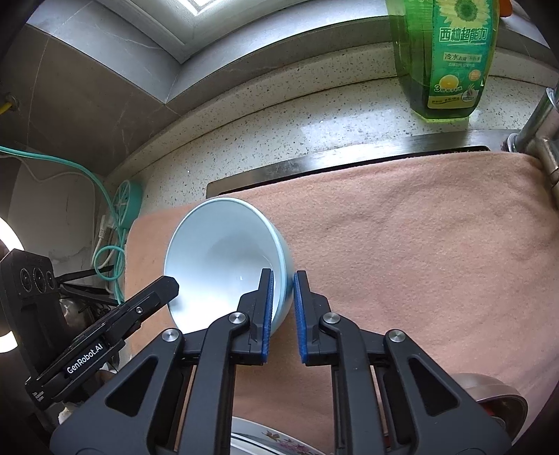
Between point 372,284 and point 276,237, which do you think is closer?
point 276,237

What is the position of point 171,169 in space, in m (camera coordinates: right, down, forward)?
(-0.196, -0.092, 0.343)

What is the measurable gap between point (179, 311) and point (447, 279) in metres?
0.204

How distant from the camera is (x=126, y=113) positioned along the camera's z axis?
0.250 m

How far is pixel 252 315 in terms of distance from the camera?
81mm

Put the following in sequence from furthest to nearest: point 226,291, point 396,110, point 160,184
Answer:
point 160,184, point 396,110, point 226,291

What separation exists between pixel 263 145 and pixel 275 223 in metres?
0.120

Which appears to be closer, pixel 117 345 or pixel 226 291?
pixel 117 345

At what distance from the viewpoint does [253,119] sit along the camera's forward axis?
277 mm

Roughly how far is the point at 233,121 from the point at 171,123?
0.367 ft

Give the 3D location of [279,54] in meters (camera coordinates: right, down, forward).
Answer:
(-0.001, -0.192, 0.193)

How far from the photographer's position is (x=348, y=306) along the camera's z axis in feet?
0.477

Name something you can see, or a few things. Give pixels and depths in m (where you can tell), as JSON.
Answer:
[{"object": "dark tiled wall", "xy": [80, 102]}, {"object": "towel", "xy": [419, 245], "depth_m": 0.132}, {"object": "pale blue bowl", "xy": [223, 252], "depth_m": 0.171}]

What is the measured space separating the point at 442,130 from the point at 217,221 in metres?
0.240

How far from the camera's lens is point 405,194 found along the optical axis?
0.476ft

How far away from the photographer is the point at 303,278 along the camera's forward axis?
0.366 ft

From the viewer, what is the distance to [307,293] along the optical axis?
0.318ft

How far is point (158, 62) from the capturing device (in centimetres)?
23.3
